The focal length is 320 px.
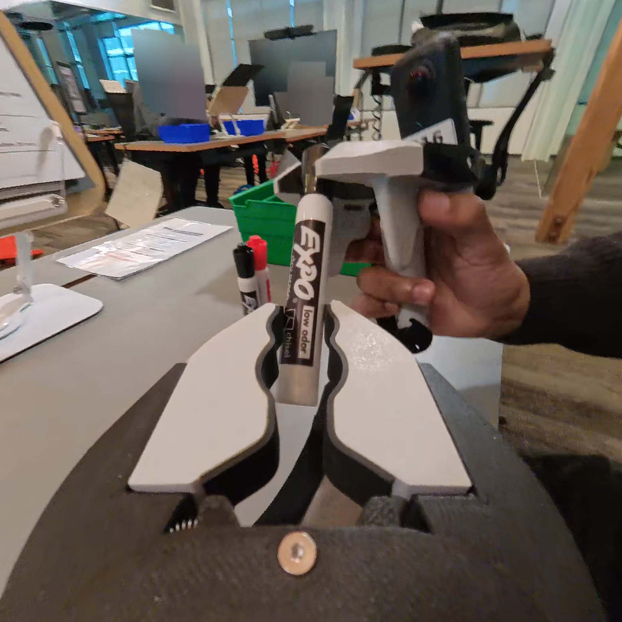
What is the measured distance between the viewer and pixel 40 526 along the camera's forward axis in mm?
53

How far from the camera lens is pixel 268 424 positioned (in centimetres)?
7.4

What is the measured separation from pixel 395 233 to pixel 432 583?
143 mm

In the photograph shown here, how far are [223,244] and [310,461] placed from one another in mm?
501

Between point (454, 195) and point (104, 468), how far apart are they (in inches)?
7.57

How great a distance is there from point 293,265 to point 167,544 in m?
0.113

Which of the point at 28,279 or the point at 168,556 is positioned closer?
the point at 168,556

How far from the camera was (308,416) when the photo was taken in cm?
26.5

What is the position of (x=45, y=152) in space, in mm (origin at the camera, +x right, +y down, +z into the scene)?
(-281, -166, 347)

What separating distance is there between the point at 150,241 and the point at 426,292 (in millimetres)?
613

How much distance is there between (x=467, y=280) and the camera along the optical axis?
22.2 centimetres

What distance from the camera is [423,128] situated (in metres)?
0.243

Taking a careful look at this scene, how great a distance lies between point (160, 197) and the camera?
2.482m

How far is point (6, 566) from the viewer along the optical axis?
172 millimetres

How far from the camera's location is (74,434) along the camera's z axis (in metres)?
0.251

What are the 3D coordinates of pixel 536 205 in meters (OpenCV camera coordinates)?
(2.263, -1.043, 3.380)

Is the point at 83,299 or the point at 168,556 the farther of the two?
the point at 83,299

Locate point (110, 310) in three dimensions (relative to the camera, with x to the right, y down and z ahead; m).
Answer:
(-0.268, 0.000, 0.422)

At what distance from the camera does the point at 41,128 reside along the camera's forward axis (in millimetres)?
349

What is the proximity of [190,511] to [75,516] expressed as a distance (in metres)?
0.020
